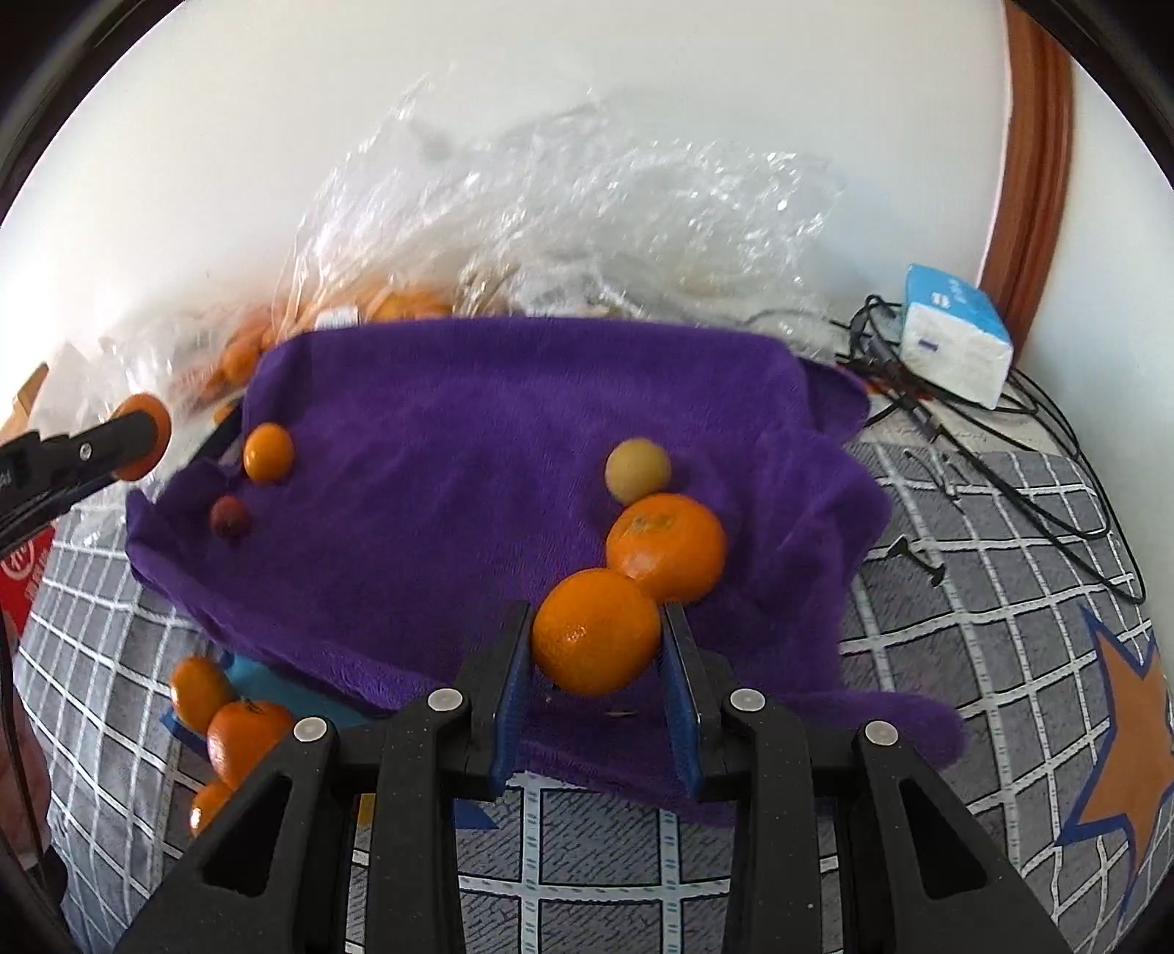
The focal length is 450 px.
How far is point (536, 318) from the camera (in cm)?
24.3
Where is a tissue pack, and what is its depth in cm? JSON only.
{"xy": [954, 346], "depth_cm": 22.8}
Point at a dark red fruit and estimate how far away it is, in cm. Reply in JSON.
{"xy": [230, 516], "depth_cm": 17.9}
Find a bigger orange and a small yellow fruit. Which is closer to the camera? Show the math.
Bigger orange: at (668, 547), depth ≈ 14.2 cm
Small yellow fruit: at (637, 470), depth ≈ 17.6 cm
Comparison: 14.2 < 17.6
Closer: bigger orange
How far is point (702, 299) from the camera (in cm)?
28.7
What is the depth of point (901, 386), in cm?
24.4
